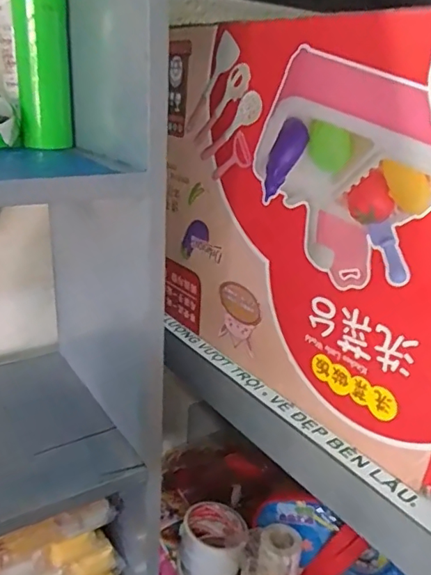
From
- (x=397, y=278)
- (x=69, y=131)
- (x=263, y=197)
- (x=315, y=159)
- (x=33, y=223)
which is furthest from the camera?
(x=33, y=223)

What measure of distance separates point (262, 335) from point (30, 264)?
37.4 cm

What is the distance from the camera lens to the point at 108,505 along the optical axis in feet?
1.974

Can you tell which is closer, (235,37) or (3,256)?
(235,37)

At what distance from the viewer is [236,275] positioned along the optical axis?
540 mm

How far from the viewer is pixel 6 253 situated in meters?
0.693

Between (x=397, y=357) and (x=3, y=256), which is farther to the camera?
(x=3, y=256)

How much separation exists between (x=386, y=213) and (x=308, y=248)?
0.271 feet

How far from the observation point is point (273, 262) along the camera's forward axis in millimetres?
489

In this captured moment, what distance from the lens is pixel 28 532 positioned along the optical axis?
0.537m

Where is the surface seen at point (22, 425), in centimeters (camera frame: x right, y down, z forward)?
(-21.8, 15.6, 56.8)

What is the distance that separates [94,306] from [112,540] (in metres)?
0.327

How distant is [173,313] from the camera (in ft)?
2.130

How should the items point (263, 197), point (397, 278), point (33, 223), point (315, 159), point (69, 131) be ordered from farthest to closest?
point (33, 223), point (69, 131), point (263, 197), point (315, 159), point (397, 278)

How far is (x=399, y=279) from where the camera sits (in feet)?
1.235

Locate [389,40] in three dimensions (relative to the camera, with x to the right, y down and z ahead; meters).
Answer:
(0.118, -0.168, 0.357)

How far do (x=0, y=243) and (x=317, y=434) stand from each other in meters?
0.477

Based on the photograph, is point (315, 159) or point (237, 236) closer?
point (315, 159)

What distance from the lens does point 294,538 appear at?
641 millimetres

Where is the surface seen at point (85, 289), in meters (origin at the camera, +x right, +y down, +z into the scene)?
(-0.192, 0.004, 0.754)

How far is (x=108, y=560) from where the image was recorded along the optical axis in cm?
63.5

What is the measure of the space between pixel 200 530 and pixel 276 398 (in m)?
0.337

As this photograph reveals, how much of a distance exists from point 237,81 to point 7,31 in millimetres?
247
